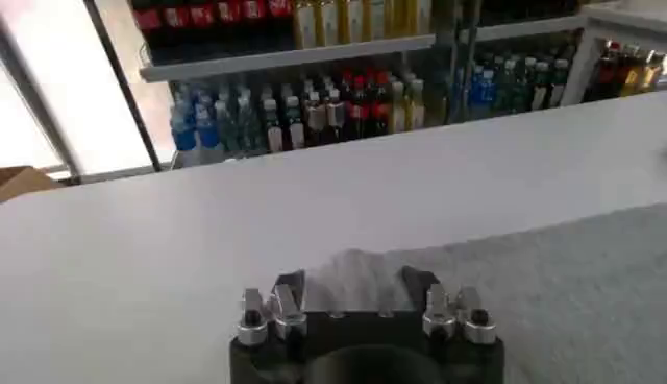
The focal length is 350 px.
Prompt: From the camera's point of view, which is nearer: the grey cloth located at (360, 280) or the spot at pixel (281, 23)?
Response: The grey cloth located at (360, 280), I think.

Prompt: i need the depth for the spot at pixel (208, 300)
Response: Around 22.5 cm.

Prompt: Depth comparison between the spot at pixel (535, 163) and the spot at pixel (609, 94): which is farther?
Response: The spot at pixel (609, 94) is further.

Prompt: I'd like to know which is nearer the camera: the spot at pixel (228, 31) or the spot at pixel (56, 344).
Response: The spot at pixel (56, 344) is nearer the lens.

